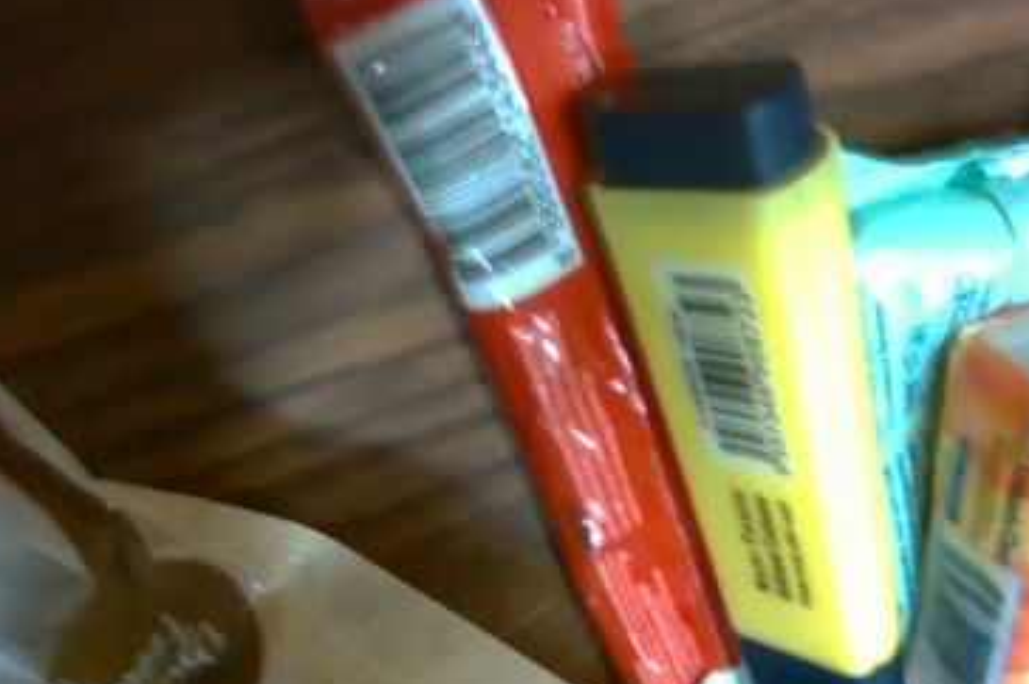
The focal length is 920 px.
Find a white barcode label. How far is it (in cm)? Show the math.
Pixel: (431, 72)
Opposite edges: (399, 12), (542, 288)
Size in pixels = √((542 - 399)² + (288 - 12)²) = 311 px
Physical size ≈ 3.0 cm
Distance from the camera = focal length × physical size / size in pixels = 920 × 3.0 / 311 = 8.9 cm
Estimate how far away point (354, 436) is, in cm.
11.8
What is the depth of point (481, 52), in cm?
8.6
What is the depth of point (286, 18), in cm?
9.3
